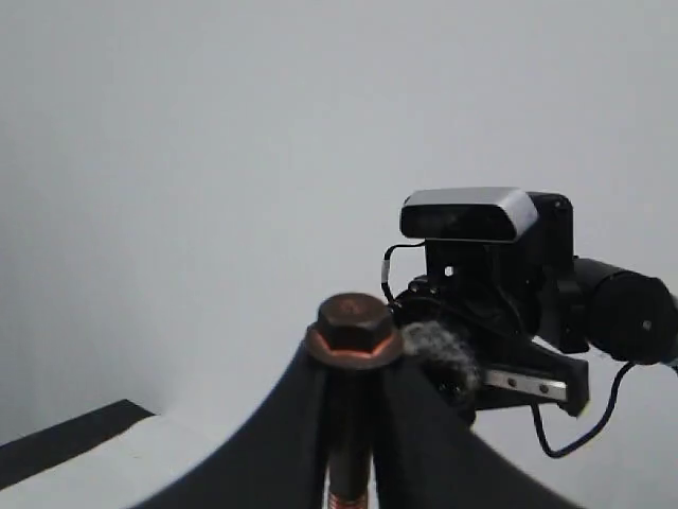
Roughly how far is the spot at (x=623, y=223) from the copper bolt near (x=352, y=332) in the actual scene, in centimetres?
about 53.1 centimetres

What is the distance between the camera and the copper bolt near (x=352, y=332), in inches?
about 3.9 inches

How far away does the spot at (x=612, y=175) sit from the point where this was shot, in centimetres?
about 54.1 centimetres

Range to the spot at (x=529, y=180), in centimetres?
about 57.4 centimetres

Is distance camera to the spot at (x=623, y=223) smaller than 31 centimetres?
no

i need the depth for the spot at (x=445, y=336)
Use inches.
about 10.5 inches

